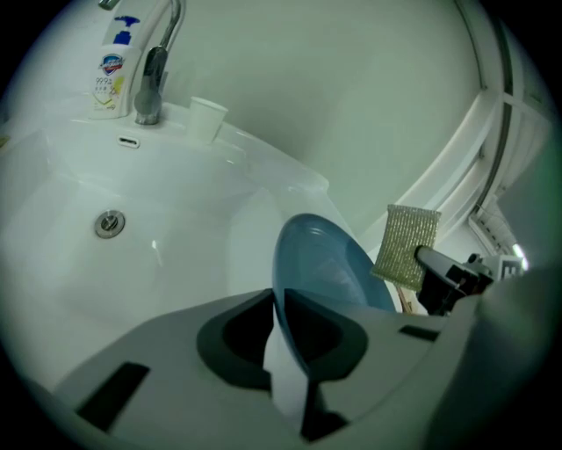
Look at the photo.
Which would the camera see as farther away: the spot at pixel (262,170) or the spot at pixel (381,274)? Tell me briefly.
The spot at pixel (262,170), I'd say.
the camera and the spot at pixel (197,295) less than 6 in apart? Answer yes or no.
No.
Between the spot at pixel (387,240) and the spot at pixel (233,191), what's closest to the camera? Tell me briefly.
I'd say the spot at pixel (387,240).
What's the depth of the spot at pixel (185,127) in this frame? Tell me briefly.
Looks like 8.1 in.
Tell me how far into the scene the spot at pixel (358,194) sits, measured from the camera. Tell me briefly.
I'd say 27.3 in.
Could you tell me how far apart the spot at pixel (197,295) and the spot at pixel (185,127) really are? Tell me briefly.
I'd say 12.9 in.
